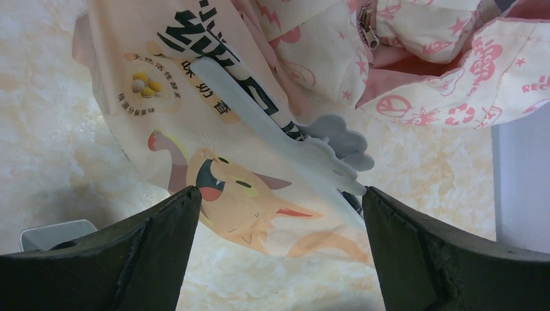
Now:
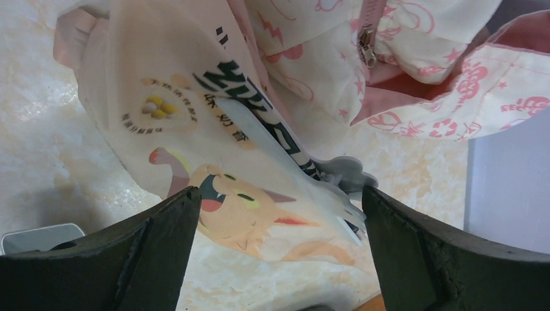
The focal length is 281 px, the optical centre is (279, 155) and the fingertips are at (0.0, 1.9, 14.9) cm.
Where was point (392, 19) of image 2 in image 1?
out of view
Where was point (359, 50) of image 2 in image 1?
[360, 32]
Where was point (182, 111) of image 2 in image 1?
[166, 88]
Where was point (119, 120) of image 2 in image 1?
[117, 101]
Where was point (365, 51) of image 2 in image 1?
[366, 33]
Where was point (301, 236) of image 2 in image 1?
[306, 227]
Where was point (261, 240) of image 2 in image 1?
[265, 233]
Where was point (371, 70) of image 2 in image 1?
[374, 53]
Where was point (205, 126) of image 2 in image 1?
[188, 101]
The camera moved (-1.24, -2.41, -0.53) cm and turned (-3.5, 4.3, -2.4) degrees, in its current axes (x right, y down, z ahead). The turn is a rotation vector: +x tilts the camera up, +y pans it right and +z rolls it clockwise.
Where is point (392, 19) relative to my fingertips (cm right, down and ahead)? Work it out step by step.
In image 1: out of view, so can't triangulate
Depth ~ 19.8 cm
Right of the camera ~ 8.1 cm
Down from the camera ~ -9.7 cm
Offset = (right, down, depth) - fingertips = (8.1, -9.7, 19.8) - (0.0, 1.9, 14.9) = (8.1, -11.6, 4.9) cm
Would closing now pinch that exact spot? no
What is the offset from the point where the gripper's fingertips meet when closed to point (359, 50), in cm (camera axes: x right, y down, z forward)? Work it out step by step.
In image 1: (360, 32)
Lens distortion: small
Corrected for the turn = (360, 32) rotated by (3.5, -4.3, 2.4) degrees = (345, 17)
Shift in y = 17 - 50 = -33 px
Pixels from centre = 17 - 155 = -138 px
Depth = (focal length * move down - pixels from centre * move ahead) / shift = (281 * (-2.41) - (-138) * (-0.53)) / (-33) = (-677.21 - 73.14) / (-33) = -750.35 / (-33) = 22.7 cm
Right of the camera = (x - centre x) * depth / focal length = (359 - 279) * 22.7 / 281 = 6.5 cm
Down from the camera = (y - centre y) * depth / focal length = (50 - 155) * 22.7 / 281 = -8.5 cm
Offset = (right, down, depth) - fingertips = (6.5, -8.5, 22.7) - (0.0, 1.9, 14.9) = (6.5, -10.4, 7.8) cm
Would closing now pinch that exact spot? no
